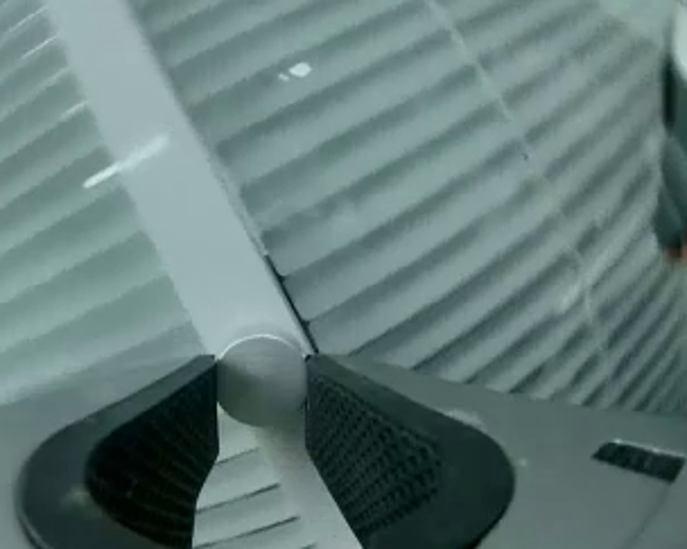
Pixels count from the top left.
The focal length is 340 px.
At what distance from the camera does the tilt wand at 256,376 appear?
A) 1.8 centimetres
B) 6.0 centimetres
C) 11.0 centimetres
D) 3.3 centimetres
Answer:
C
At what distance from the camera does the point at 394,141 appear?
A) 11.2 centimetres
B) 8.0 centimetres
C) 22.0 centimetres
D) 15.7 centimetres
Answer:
D
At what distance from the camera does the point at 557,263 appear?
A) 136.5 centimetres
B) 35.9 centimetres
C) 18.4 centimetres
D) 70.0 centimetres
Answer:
C
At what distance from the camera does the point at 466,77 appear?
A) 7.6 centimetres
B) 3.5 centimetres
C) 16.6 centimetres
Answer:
C
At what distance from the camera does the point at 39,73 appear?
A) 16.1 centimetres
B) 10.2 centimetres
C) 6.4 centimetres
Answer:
B
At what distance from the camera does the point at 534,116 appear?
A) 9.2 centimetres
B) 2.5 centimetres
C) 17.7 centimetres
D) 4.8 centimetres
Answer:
C
